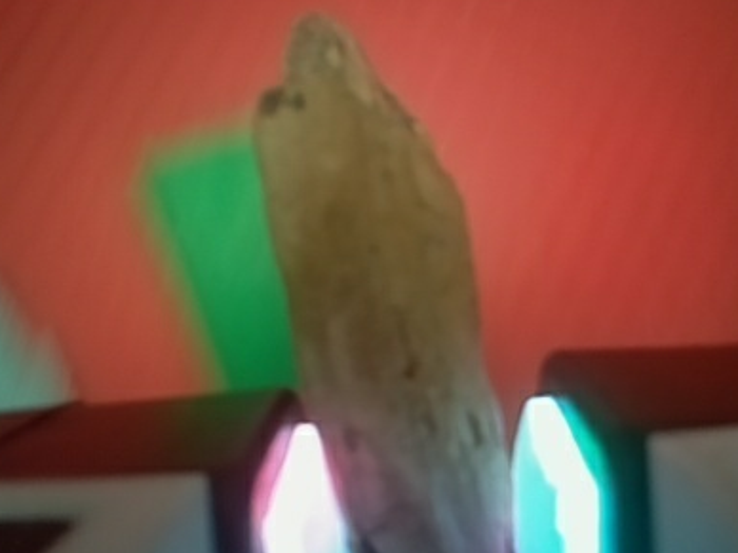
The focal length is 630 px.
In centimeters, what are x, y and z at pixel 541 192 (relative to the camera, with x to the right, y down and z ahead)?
(4.0, -1.9, 14.3)

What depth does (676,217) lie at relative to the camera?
0.144m

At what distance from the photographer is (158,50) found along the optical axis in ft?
0.454

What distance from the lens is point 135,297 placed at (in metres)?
0.140

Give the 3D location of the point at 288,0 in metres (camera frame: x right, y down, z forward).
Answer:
(-0.019, -0.062, 0.139)

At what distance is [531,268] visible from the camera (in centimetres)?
14.3

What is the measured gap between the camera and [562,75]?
0.142m

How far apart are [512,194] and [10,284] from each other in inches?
4.40

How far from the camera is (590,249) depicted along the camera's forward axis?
0.144 metres

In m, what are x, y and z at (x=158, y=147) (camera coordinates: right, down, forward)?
(-0.046, -0.028, 0.139)

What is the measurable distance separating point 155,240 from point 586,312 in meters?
0.099

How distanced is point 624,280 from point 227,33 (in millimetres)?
108

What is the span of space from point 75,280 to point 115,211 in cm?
1.7

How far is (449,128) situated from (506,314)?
45 mm

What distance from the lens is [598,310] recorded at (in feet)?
0.474

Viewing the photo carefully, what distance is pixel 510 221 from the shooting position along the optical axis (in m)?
0.143

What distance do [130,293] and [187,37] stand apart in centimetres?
5.8

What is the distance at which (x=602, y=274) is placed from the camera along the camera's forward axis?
0.144 meters
